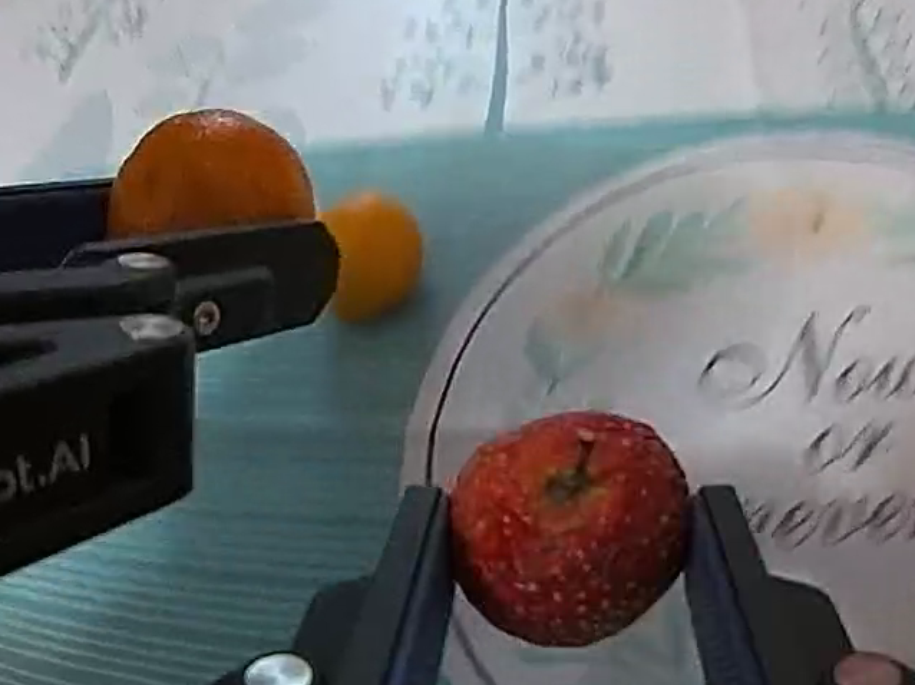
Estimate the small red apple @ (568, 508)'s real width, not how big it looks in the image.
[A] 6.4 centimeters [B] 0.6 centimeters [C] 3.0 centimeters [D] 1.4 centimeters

C

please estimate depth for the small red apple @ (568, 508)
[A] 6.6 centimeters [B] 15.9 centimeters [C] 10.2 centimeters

C

